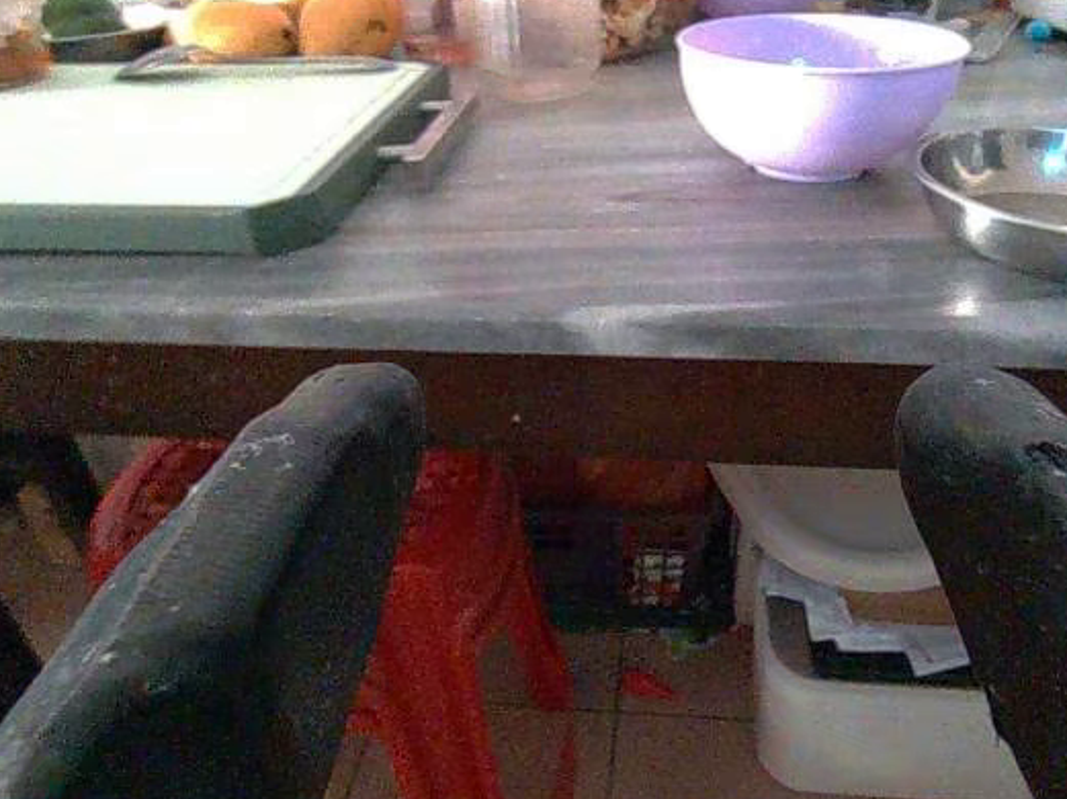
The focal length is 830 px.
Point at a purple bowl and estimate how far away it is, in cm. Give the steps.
Pixel: (822, 89)
Endpoints: (687, 97), (949, 97)
Span in pixels = 949 − 687 = 262 px
Physical span ≈ 12.1 cm
Depth = focal length × physical span / span in pixels = 830 × 12.1 / 262 = 38.3 cm
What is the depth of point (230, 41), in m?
0.599
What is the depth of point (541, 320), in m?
0.305
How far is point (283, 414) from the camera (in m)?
0.079
